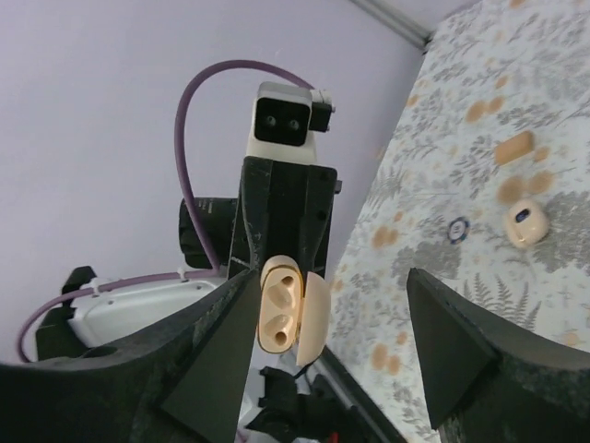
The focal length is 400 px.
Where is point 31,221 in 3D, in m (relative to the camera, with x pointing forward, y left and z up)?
(0.765, 0.472, 0.001)

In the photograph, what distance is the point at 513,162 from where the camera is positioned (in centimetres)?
48.3

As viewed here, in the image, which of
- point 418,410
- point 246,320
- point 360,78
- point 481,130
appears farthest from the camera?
point 360,78

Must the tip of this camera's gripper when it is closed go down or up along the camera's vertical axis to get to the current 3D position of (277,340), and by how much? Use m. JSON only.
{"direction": "down", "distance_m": 0.044}

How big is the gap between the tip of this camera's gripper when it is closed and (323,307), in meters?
0.070

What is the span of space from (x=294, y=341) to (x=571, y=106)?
0.435 meters

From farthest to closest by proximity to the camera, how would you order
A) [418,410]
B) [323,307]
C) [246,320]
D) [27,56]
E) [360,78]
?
[360,78] → [27,56] → [418,410] → [323,307] → [246,320]

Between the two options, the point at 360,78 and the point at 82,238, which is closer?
the point at 82,238

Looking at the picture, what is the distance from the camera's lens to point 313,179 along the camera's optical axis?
299 millimetres

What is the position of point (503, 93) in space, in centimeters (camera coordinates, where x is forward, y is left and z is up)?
(55.1, -30.4, 18.6)

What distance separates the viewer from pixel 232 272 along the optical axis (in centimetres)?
29.7

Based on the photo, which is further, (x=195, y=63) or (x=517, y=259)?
(x=195, y=63)

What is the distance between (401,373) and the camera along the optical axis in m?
0.531

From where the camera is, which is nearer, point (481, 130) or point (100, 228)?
point (481, 130)

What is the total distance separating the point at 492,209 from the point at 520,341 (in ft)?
1.524

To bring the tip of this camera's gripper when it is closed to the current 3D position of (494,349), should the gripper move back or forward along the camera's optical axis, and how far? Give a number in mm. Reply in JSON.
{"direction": "back", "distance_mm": 78}

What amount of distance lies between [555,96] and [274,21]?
0.570 metres

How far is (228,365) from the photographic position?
10.6 cm

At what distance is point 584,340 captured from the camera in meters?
0.327

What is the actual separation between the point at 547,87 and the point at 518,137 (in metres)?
0.077

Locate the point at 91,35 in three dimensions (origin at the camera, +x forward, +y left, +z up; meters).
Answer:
(0.746, 0.358, 0.330)

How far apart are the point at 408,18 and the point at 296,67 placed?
0.283 meters

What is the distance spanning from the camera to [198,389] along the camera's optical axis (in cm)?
8.5

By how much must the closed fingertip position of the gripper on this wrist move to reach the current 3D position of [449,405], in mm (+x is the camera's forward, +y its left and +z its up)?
(-56, -23, -24)

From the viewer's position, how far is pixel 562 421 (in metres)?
0.050

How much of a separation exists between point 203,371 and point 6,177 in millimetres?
822

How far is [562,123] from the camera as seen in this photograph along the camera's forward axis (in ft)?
1.427
